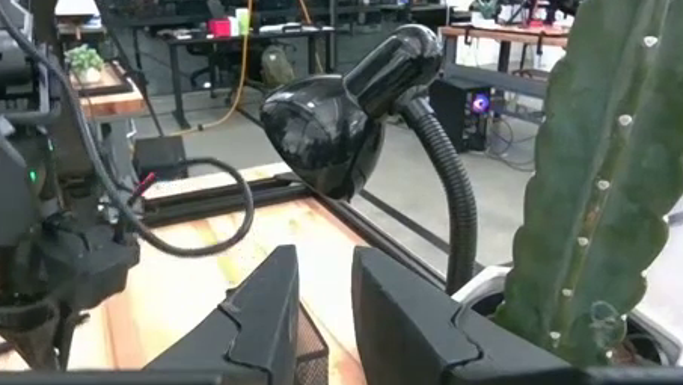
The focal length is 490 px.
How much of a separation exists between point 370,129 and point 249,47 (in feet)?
11.66

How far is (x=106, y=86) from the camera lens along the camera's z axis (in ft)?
5.42

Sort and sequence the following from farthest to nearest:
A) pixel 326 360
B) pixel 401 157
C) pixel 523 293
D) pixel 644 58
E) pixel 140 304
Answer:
pixel 401 157 → pixel 140 304 → pixel 326 360 → pixel 523 293 → pixel 644 58

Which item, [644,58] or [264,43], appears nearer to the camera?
[644,58]

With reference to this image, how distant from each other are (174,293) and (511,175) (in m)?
2.93

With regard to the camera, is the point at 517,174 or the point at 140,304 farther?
the point at 517,174

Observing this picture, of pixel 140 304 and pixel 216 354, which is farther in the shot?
pixel 140 304

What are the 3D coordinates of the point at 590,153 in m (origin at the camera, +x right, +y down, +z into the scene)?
(0.121, -0.019, 0.255)

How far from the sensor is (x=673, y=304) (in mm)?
2033

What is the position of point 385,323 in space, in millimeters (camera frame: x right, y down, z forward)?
(7, 22, 85)

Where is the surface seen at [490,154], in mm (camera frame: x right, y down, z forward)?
(1031, -266, 3572)

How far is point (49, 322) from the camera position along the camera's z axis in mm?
334

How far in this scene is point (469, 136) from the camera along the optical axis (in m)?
3.51

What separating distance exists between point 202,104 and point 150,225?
11.466ft

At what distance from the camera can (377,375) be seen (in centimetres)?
9.0

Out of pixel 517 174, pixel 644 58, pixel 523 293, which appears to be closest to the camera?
pixel 644 58

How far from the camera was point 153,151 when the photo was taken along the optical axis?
6.542 ft

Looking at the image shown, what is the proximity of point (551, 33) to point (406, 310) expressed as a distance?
333.1 centimetres

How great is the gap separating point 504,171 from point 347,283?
113.90 inches

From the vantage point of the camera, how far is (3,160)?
25.0 cm

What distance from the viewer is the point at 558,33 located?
301.9 centimetres

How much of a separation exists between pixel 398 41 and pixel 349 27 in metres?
4.15

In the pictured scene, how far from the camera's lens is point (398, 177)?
3.17m
